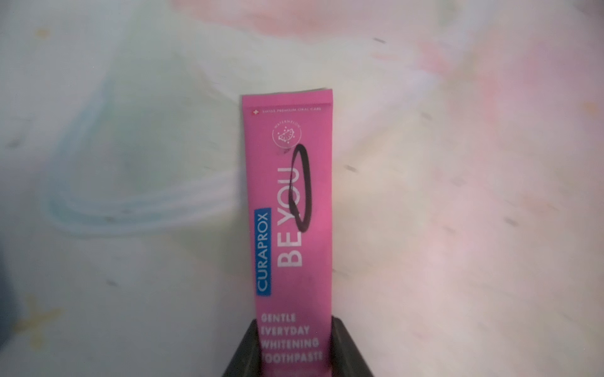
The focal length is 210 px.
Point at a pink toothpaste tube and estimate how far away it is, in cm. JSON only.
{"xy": [286, 119], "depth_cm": 10.0}
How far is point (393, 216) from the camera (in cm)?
10.3
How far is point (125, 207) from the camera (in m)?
0.103
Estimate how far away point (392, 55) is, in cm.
11.0
